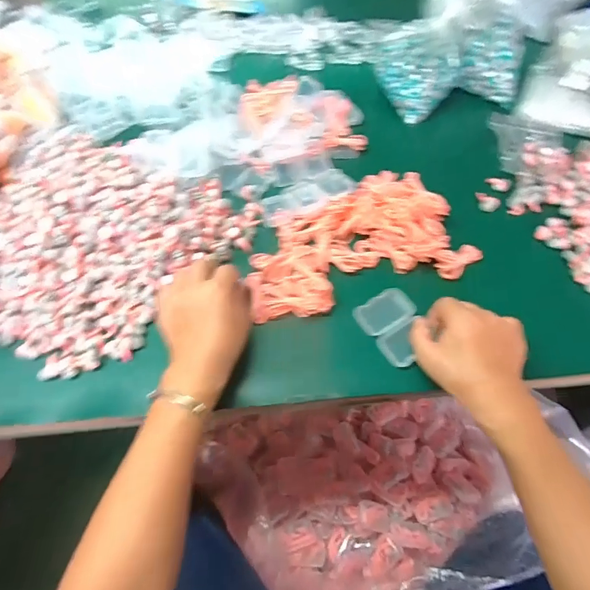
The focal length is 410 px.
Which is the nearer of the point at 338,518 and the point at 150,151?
the point at 150,151

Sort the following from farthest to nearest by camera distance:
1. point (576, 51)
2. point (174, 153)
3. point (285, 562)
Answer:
point (576, 51) > point (285, 562) > point (174, 153)

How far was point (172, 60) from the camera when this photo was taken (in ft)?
2.34

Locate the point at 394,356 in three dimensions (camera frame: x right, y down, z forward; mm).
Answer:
(98, 60, 405)

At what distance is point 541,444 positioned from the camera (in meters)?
0.32

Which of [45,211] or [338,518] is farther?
[338,518]

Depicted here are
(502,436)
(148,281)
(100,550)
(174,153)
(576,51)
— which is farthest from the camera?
(576,51)

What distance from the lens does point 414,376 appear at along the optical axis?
0.39 metres

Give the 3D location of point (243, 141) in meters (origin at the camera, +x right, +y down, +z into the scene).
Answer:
(-0.072, -0.213, 0.562)

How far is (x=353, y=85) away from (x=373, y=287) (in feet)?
1.60

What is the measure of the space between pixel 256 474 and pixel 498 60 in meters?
0.76

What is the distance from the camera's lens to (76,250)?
44.6 centimetres

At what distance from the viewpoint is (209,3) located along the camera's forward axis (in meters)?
0.76

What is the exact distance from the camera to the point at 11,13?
0.64 metres

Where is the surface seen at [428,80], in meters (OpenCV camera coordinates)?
(0.201, -0.322, 0.609)

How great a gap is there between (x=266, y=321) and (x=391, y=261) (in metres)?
0.16

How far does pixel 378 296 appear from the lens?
445 mm

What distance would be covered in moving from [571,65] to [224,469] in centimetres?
84.7

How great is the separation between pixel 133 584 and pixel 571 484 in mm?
321

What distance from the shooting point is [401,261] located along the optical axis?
0.47 metres

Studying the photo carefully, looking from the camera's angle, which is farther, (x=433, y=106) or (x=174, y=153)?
(x=433, y=106)

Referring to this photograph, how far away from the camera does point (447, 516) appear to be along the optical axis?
63.7 centimetres

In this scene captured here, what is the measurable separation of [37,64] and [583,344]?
92.4 cm
